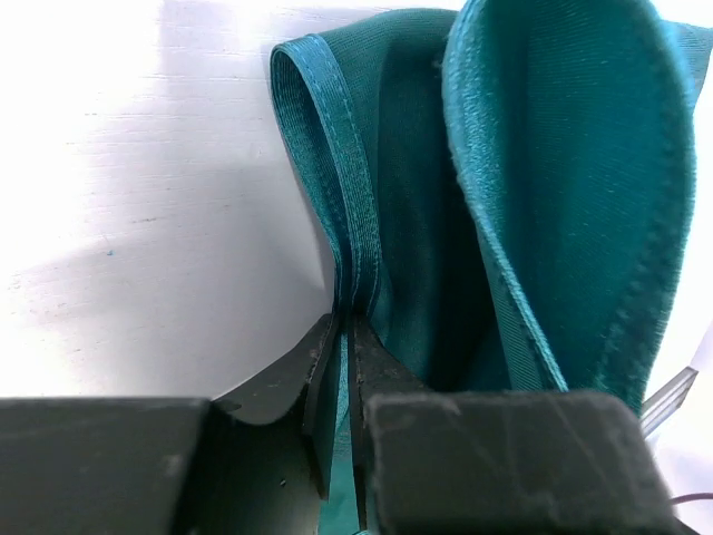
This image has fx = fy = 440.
* **more remote of the spot at x=507, y=225 and the spot at x=256, y=187:** The spot at x=507, y=225
* **closest between the spot at x=16, y=226 and the spot at x=316, y=123:** The spot at x=16, y=226
* **lens-to-spot at x=480, y=315 distance:** 6.7 inches
